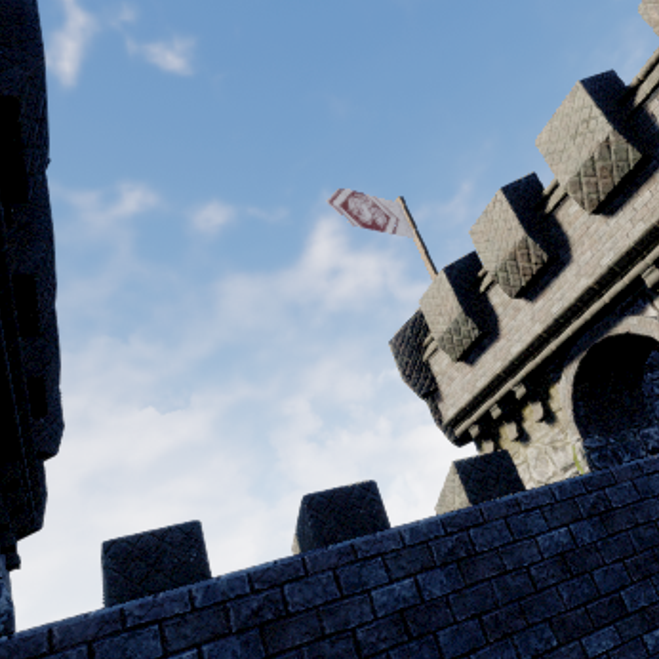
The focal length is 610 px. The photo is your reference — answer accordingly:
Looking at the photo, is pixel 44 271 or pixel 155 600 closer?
pixel 155 600

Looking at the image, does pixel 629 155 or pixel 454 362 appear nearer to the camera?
pixel 629 155

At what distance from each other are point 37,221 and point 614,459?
10675 millimetres

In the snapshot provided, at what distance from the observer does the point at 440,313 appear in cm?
1400

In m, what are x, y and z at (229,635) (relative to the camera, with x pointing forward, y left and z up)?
(4.68, 0.73, -2.31)

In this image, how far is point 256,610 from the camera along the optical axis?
15.9 feet

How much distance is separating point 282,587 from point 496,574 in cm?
204

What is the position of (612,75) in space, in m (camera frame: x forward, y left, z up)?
(10.42, -5.05, 4.50)

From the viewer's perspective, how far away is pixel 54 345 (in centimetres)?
992

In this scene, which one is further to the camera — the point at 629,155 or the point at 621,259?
the point at 621,259

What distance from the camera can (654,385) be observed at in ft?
51.0

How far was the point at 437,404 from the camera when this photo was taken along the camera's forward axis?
15353 mm

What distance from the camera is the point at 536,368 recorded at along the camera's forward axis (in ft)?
40.0

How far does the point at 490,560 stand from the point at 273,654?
219cm

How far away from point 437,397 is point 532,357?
3613 mm

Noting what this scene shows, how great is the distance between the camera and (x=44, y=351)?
9815 mm

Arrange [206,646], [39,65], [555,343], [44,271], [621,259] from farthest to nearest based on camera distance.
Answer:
[555,343] > [621,259] > [44,271] > [39,65] > [206,646]

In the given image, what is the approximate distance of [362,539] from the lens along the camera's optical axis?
17.8 ft

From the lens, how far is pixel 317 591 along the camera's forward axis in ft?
16.5

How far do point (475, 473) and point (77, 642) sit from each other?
8179 mm

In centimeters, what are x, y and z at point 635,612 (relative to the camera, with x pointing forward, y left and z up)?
(580, -305, -281)

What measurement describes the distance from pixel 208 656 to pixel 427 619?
1.83 metres

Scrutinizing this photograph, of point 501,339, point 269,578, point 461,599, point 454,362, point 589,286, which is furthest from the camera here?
point 454,362
